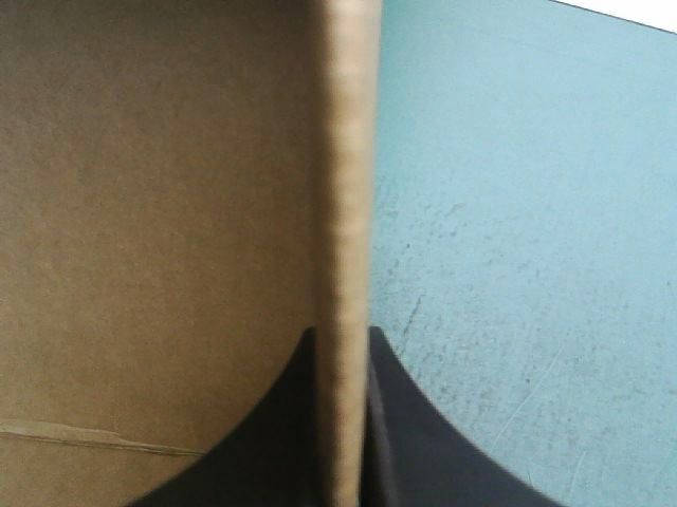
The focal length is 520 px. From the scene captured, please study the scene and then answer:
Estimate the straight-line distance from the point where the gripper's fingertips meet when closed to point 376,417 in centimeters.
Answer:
4.0

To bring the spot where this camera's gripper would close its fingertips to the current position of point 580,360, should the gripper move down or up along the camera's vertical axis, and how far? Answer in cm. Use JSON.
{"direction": "down", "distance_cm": 5.0}

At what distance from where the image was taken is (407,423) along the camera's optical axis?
0.080 metres

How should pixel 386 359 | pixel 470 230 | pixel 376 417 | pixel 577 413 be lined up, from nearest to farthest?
pixel 376 417 → pixel 386 359 → pixel 577 413 → pixel 470 230

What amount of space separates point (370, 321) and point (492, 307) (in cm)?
7.9

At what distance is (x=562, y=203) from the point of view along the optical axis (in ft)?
1.197

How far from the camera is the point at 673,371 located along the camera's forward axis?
12.75 inches

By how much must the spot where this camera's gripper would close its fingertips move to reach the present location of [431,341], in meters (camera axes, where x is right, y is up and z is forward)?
(0.058, -0.040, 0.210)

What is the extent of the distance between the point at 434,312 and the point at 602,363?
0.106m

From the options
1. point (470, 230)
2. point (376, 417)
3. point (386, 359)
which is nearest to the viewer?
point (376, 417)

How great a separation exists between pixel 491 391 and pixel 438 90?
219mm

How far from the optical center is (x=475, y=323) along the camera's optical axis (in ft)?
1.101

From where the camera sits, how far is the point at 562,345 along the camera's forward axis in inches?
13.00

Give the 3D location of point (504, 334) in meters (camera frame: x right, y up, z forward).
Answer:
(0.106, -0.067, 0.333)

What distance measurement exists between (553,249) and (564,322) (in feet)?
0.161

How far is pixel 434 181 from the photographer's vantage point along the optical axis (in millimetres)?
371

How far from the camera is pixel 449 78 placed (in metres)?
0.401

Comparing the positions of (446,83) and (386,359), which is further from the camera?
(446,83)

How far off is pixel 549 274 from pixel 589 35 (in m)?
0.203

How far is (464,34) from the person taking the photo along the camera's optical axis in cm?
41.6

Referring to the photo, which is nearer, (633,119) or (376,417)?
(376,417)

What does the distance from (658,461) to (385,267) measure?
194 mm

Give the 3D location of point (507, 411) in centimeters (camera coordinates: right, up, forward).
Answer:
(10.2, -11.0, 31.6)

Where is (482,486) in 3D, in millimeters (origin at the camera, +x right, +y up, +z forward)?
(18, -31, 64)

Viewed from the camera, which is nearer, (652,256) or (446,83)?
(652,256)

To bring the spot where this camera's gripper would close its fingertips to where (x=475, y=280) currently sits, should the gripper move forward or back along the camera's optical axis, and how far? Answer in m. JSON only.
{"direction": "forward", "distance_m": 0.223}

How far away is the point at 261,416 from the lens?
0.268 ft
